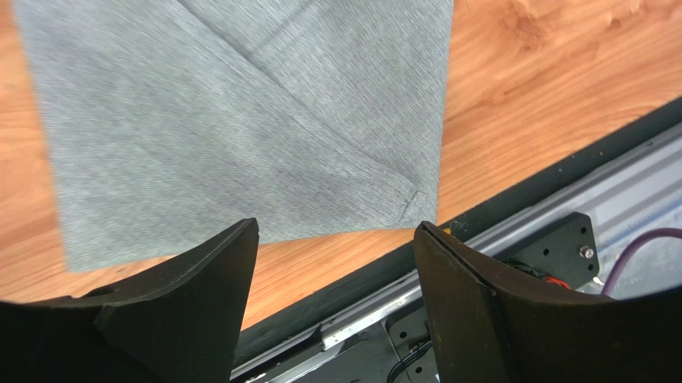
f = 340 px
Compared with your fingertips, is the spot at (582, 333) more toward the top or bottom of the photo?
The spot at (582, 333) is nearer the bottom of the photo than the fingertips.

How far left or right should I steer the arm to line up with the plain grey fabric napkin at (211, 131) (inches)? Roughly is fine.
3 in to the left, more or less.

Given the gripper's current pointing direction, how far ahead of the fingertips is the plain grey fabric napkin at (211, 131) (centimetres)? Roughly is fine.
Around 8 cm to go.

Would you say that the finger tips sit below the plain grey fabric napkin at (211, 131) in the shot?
Yes.

